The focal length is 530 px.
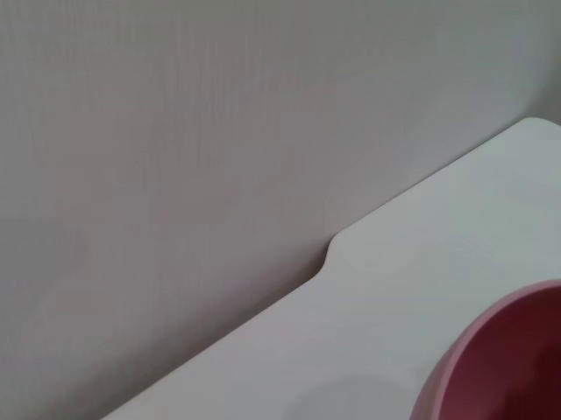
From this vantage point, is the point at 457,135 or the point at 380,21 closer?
the point at 380,21

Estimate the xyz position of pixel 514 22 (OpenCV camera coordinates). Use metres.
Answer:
(0.225, -0.179, 0.507)

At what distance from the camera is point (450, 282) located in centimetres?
44.6

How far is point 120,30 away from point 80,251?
11.7cm

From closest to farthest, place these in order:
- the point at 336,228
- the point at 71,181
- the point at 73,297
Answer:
the point at 71,181
the point at 73,297
the point at 336,228

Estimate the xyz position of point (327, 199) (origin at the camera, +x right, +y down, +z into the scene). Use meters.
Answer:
(0.043, -0.011, 0.436)

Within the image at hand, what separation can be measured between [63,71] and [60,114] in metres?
0.019

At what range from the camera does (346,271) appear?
445 millimetres

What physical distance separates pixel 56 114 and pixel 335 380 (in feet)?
0.810

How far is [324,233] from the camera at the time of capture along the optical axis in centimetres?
46.3

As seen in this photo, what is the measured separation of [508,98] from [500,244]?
0.204m

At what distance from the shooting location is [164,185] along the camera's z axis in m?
0.298

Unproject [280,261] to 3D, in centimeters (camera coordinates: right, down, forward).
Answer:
(0.4, 4.0, 43.5)

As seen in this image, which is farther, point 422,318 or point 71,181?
point 422,318

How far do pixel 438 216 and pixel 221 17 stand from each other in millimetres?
323

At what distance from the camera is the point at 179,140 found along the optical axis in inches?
11.28

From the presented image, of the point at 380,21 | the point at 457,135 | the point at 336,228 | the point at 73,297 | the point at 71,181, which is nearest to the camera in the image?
the point at 71,181

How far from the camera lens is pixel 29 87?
215 mm

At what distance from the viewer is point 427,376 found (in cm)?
37.3

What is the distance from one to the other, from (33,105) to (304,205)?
233mm

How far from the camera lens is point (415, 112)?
0.464 metres

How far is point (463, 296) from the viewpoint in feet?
1.426

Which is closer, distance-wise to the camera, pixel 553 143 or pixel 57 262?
pixel 57 262
